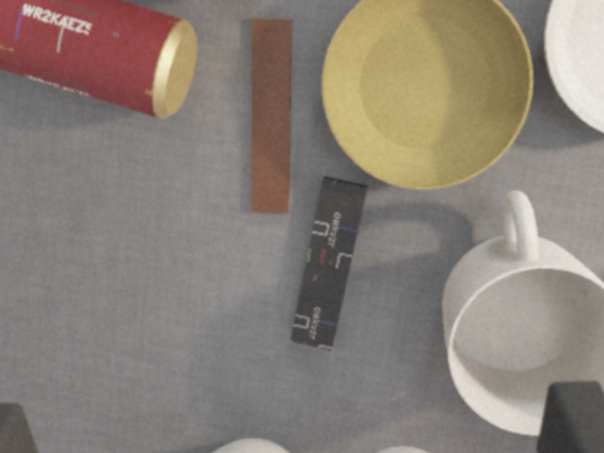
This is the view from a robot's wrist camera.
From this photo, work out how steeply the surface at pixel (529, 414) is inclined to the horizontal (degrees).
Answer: 89 deg
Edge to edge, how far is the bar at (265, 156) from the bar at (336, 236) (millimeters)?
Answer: 16 mm
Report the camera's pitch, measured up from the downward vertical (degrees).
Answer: 15 deg
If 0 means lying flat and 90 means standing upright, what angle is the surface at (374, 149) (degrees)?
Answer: 40 deg
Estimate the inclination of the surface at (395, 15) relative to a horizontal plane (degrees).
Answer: 33 deg
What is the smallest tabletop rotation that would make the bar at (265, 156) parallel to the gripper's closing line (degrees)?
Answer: 87 deg
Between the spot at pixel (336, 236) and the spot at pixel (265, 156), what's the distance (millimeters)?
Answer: 62 mm
